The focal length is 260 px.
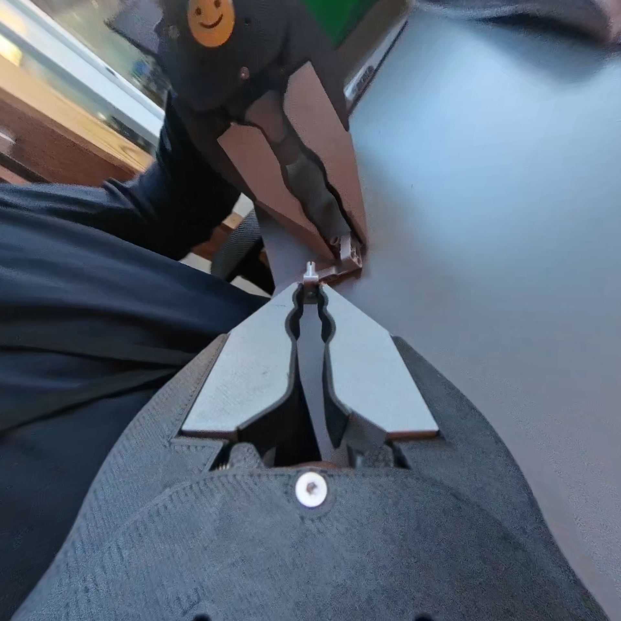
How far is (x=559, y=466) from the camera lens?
0.295 ft

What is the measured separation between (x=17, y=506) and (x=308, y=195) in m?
0.296

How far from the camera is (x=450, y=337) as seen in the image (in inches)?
4.93

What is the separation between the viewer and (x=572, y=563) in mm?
82

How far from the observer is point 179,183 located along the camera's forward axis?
0.976 feet

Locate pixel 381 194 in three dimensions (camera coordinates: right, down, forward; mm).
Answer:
(49, -81, 181)

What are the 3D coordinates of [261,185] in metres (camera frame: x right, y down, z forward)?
(-0.030, -0.077, 0.160)

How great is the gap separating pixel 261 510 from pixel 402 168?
197 millimetres

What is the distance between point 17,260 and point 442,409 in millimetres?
353

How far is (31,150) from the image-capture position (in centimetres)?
65.9

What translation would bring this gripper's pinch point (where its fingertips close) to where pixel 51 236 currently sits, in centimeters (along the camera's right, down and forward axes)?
(-26.4, -6.2, 11.4)

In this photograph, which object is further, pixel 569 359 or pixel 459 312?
pixel 459 312

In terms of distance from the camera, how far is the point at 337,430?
76mm

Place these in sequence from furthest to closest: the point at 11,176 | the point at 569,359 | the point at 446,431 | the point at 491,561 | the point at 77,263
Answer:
the point at 11,176
the point at 77,263
the point at 569,359
the point at 446,431
the point at 491,561

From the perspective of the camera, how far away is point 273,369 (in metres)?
0.081

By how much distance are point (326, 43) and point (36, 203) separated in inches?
13.49

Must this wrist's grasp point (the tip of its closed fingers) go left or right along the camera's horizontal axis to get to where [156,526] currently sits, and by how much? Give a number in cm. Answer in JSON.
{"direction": "left", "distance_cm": 2.6}

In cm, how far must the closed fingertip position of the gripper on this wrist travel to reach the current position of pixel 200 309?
18.6

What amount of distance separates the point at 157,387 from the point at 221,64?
243mm

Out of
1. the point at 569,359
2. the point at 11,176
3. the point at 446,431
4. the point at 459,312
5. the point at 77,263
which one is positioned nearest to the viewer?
the point at 446,431

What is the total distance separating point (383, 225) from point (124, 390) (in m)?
0.246

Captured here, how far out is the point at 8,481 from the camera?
165mm

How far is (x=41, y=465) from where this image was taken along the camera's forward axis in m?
0.175

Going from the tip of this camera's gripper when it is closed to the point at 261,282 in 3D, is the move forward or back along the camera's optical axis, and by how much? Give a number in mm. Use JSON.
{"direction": "forward", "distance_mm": 370}

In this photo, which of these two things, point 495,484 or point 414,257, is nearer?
point 495,484

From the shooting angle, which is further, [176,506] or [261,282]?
[261,282]

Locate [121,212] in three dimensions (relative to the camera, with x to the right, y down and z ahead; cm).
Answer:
(-23.3, -12.1, 32.1)
